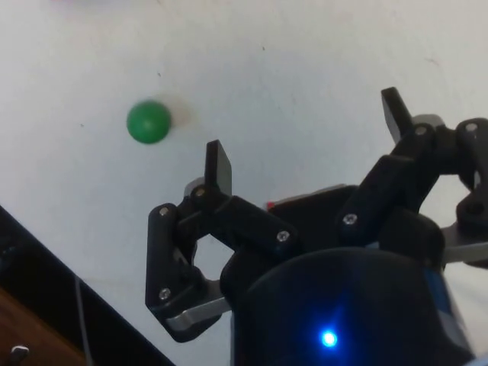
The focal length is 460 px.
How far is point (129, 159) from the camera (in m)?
0.53
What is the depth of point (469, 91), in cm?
44.7
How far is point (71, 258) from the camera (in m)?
0.67
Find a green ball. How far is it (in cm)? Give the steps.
Location: (148, 118)
Edges: (127, 118), (170, 124)
Size in the image = sqrt((170 - 127)**2 + (124 - 118)**2) = 43 px
Actual size ~ 4.2 cm
Distance from the camera = focal length * actual size / size in the image = 460 * 4.2 / 43 = 44.9 cm
